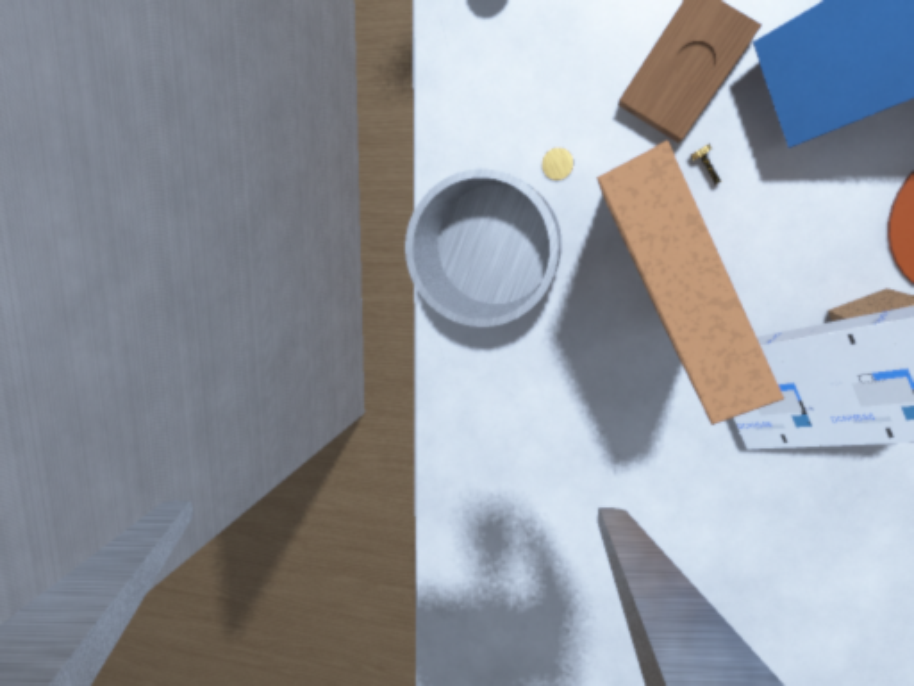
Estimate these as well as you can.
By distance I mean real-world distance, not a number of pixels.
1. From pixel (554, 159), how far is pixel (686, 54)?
9 cm
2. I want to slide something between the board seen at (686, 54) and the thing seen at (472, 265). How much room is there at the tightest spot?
7 cm
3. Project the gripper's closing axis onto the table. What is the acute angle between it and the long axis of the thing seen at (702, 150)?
57°
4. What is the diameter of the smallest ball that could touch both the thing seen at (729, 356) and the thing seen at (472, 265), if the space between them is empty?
3 cm
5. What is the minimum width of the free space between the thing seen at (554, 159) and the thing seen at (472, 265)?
1 cm
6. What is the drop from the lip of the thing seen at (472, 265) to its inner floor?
5 cm
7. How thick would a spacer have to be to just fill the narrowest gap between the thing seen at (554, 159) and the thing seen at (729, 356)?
2 cm
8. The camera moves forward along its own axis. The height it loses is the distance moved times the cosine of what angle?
19°
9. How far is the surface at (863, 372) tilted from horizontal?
36°
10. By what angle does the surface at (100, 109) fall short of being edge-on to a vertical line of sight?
0°
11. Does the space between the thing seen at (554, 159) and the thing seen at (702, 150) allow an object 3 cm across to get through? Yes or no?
yes
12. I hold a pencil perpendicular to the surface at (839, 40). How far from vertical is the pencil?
41°
